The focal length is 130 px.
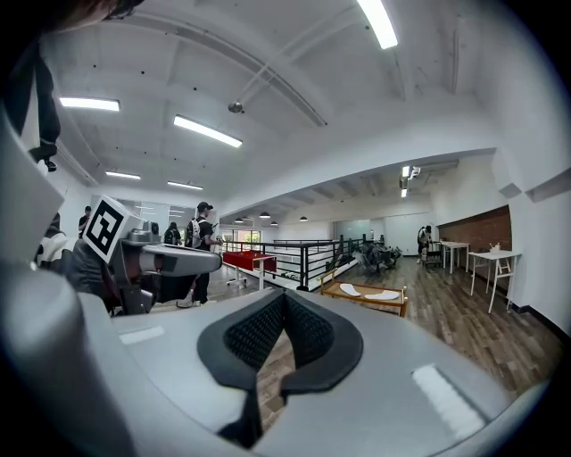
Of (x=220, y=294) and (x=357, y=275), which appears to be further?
(x=357, y=275)

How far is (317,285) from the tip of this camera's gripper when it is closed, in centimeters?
307.4

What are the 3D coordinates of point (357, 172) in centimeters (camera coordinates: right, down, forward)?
(113.7, -79.7, 192.0)

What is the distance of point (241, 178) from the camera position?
15.184ft

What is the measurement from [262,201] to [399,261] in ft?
18.770

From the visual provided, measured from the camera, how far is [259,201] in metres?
3.721

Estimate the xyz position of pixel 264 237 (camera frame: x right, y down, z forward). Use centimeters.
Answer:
(-97.7, 69.1, 611.2)

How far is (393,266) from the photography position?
3.905 metres

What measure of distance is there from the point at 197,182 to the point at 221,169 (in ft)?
4.731

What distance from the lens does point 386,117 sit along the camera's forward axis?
152.2 cm

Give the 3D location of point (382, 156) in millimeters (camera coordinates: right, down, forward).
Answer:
(1443, -990, 1638)

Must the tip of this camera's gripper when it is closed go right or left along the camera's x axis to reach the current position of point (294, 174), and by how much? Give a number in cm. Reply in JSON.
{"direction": "right", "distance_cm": 20.8}

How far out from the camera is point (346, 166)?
80.42 inches

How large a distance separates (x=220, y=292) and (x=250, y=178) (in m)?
3.391

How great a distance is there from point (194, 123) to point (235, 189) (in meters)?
3.468

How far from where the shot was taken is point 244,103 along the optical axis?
79.50 inches

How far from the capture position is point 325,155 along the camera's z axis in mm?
2354

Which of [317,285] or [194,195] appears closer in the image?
[317,285]

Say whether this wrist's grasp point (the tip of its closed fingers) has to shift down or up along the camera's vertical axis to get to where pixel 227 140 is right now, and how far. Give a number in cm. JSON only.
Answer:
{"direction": "up", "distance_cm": 150.6}

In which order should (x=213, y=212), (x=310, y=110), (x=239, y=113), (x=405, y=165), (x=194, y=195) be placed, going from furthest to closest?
(x=213, y=212), (x=194, y=195), (x=239, y=113), (x=310, y=110), (x=405, y=165)

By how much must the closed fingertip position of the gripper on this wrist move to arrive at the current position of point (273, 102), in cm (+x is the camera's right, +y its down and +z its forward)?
(-22.5, -233.2, 192.4)

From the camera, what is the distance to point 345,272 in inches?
154.94

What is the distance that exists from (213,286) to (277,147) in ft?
12.420

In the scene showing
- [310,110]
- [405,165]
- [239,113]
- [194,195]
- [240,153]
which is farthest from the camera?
[194,195]

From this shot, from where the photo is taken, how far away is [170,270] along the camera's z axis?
0.125 m

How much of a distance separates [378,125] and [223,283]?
451.0cm

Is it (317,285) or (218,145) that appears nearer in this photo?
(317,285)
